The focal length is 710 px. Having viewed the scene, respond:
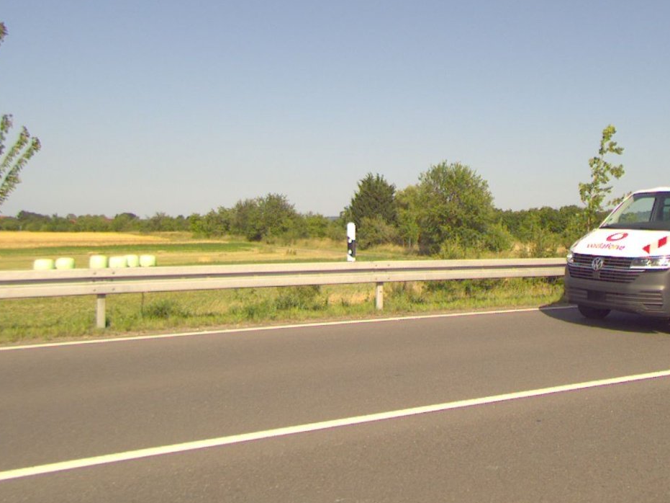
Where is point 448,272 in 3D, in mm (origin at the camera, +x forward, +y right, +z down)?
(11338, 1848, 321)

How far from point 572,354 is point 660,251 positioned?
3050 mm

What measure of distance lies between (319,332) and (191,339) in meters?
1.52

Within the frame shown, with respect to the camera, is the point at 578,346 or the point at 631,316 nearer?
the point at 578,346

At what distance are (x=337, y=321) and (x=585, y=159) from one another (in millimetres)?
12642

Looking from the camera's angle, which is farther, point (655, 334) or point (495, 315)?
point (495, 315)

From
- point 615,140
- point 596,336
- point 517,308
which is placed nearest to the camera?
point 596,336

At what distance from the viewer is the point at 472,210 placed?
7463cm

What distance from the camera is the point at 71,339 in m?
8.04

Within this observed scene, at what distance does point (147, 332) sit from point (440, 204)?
67.3 m

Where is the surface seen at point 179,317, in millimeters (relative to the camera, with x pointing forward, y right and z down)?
(9344, -1980, 807)

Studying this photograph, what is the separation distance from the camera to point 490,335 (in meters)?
8.29

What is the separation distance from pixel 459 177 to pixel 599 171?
56069 millimetres

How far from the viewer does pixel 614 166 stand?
1899cm

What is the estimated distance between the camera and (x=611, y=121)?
20.1m

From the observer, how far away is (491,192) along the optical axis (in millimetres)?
75133

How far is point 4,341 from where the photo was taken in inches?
314

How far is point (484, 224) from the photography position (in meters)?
75.8

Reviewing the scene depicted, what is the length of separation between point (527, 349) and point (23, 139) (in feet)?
31.4

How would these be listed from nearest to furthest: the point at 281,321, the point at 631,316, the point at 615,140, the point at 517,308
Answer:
the point at 281,321 → the point at 631,316 → the point at 517,308 → the point at 615,140

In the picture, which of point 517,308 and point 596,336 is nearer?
point 596,336

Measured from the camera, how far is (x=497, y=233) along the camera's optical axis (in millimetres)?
73854

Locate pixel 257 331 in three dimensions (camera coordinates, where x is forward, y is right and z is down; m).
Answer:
(8.49, -0.89, 0.89)
